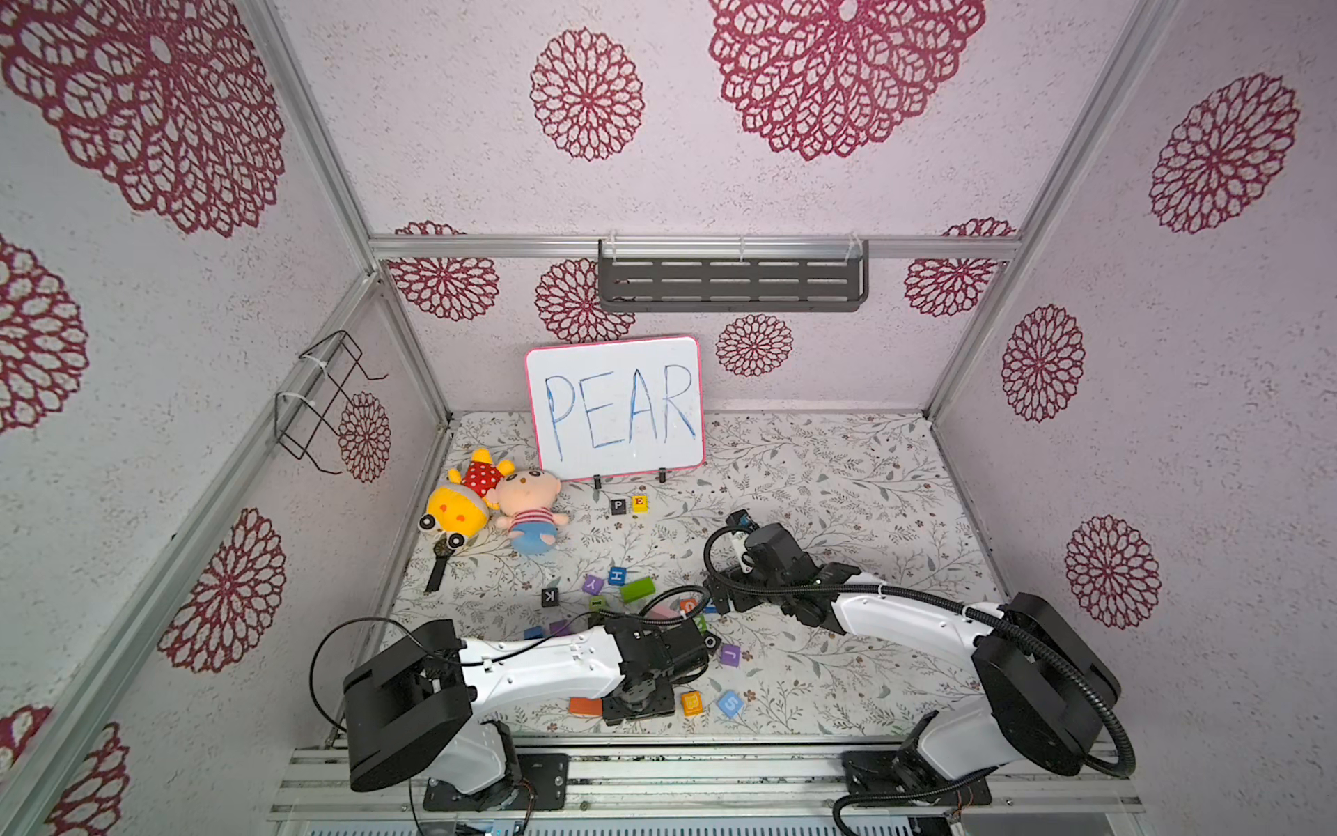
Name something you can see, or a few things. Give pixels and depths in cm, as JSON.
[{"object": "pink framed whiteboard", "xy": [618, 407], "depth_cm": 106.2}]
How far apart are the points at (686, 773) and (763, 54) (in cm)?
105.0
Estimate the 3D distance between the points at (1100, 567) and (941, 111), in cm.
75.1
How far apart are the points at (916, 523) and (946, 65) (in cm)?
76.3
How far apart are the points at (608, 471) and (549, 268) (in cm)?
41.9
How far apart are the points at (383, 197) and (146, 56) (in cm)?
33.9
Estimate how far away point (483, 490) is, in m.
1.022
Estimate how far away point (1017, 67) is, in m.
0.762
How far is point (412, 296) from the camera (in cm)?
104.1
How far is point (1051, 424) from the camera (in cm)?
92.0
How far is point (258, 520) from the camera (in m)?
0.720
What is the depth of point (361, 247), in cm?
92.2
